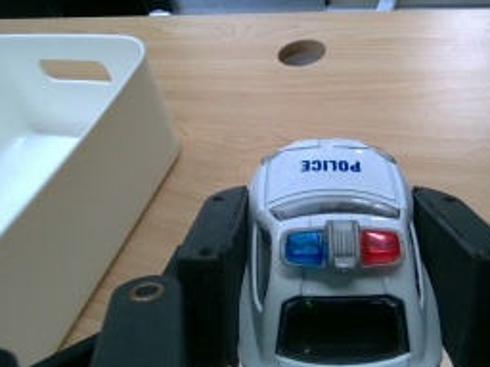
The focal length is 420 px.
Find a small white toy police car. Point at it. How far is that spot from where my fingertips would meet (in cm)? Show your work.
Where the fingertips would meet: pixel (326, 220), depth ≈ 11.2 cm
Small white toy police car: pixel (341, 335), depth ≈ 7.8 cm
Ahead = object depth - fingertip depth = 7.8 - 11.2 = -3.4 cm
Right of the fingertips ≈ 0.0 cm
Down from the fingertips ≈ 2.0 cm
Distance = sqrt(ahead^2 + right^2 + down^2) = sqrt((-3.4)^2 + 0.0^2 + 2.0^2) = 3.9 cm
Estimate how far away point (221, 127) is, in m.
0.367
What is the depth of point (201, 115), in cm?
38.3
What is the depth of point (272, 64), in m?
0.422
